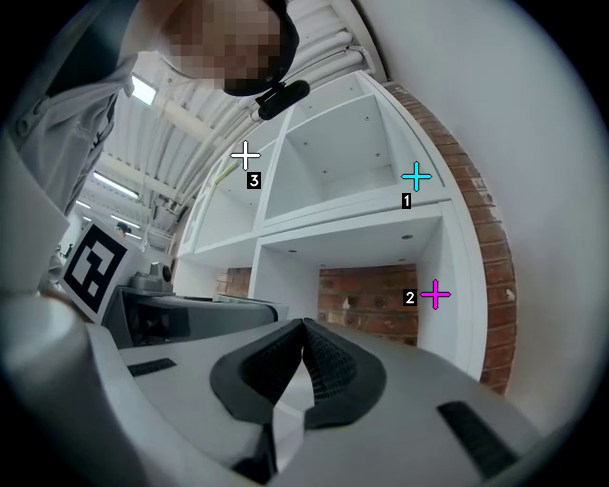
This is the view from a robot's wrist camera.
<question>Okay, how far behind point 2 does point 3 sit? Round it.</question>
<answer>It's 55 centimetres farther away.</answer>
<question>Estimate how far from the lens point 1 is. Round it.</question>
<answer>The camera is 16 centimetres from point 1.</answer>
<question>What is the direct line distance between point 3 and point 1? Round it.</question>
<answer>Looks like 83 centimetres.</answer>
